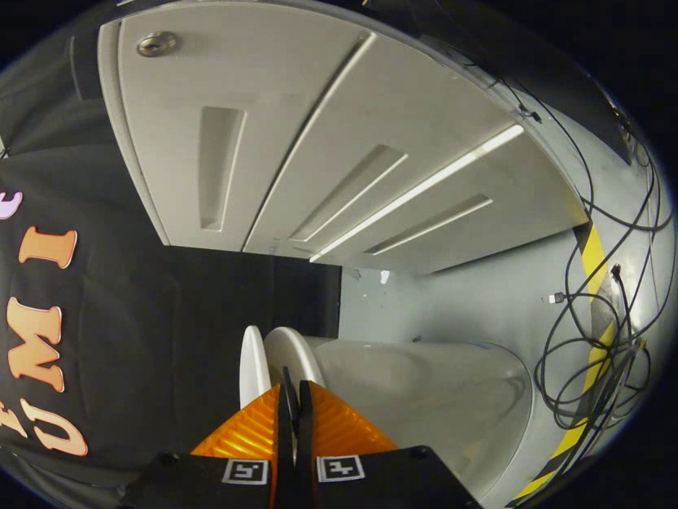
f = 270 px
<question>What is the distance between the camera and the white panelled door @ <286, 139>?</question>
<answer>16.5 centimeters.</answer>
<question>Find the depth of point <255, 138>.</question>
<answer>16.1 centimeters.</answer>
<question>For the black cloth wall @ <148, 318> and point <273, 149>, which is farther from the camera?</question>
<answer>The black cloth wall @ <148, 318>.</answer>
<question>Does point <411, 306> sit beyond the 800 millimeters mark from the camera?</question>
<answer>No.</answer>
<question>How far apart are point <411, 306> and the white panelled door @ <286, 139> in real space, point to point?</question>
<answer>57.1 centimeters.</answer>
